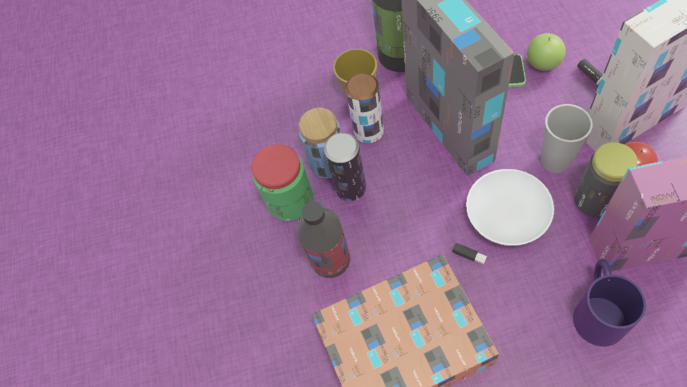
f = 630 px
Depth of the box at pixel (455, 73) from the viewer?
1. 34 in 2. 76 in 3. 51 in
1. 34 in
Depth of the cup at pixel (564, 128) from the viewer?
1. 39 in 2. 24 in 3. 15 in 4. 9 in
1. 39 in
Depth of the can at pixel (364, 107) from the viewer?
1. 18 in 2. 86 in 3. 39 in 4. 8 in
3. 39 in
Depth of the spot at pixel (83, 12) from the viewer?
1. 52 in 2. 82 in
1. 52 in
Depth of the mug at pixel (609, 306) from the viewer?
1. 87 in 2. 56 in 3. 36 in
3. 36 in
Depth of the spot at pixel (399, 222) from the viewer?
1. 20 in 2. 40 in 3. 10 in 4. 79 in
2. 40 in
